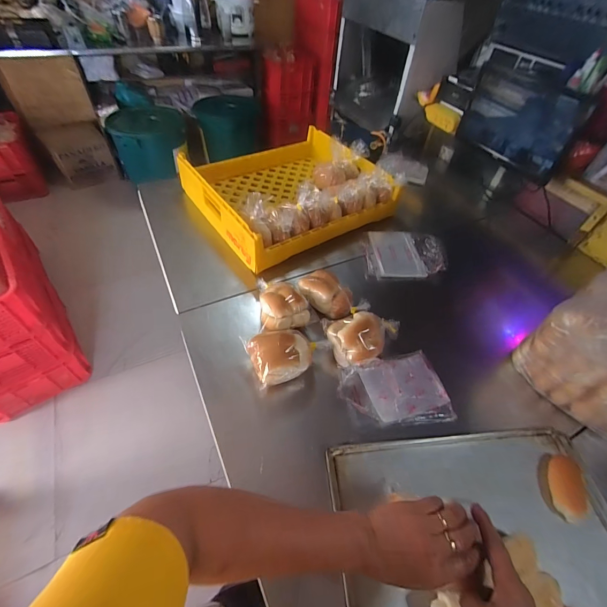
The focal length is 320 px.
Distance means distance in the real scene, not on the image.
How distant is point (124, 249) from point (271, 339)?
1562 millimetres

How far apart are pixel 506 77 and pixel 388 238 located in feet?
2.667

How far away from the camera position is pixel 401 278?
0.871 m

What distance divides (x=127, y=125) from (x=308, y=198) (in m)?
1.807

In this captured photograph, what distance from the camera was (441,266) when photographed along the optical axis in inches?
34.93

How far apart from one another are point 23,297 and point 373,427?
113.3 centimetres

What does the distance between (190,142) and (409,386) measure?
2.201 m

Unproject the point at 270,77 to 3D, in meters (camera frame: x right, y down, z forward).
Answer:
(-0.242, -1.679, 2.309)

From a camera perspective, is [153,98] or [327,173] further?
[153,98]

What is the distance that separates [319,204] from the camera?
0.862 meters

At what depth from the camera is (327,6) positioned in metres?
2.139

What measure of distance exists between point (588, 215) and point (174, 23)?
2490 mm

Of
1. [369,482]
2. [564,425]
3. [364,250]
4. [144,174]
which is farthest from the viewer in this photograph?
[144,174]

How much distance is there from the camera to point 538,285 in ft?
3.766

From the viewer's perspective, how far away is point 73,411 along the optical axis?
124.0 cm

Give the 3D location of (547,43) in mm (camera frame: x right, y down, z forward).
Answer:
(820, -877, 1038)

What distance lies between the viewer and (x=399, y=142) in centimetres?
145.7

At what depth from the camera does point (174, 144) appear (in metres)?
1.879

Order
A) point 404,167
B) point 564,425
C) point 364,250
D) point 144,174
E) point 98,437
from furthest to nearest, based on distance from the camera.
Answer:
point 144,174 > point 404,167 > point 98,437 > point 364,250 > point 564,425

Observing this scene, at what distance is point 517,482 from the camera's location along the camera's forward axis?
0.557 metres

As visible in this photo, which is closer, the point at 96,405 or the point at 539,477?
the point at 539,477

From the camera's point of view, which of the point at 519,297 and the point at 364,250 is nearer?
the point at 364,250

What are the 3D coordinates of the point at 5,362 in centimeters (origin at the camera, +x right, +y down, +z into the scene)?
(-101.7, 19.9, 108.9)
